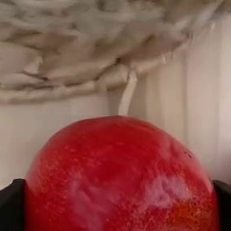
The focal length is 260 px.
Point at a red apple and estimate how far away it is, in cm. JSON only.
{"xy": [118, 203], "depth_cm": 7.8}
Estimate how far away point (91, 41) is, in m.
0.145
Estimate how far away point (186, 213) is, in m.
0.083
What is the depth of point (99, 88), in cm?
15.4
